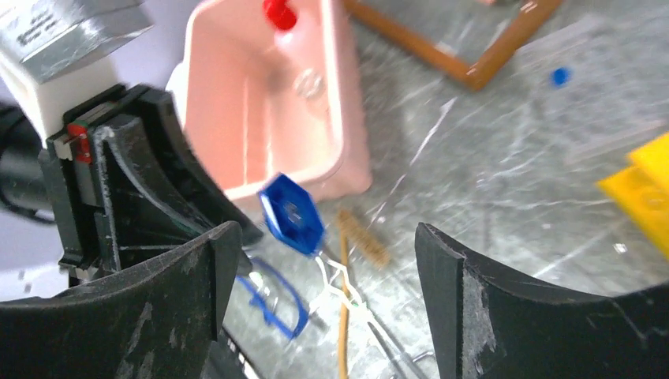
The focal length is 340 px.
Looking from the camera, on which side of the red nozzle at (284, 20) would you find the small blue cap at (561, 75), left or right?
right
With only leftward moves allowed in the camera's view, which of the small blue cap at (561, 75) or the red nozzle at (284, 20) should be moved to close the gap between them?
the small blue cap
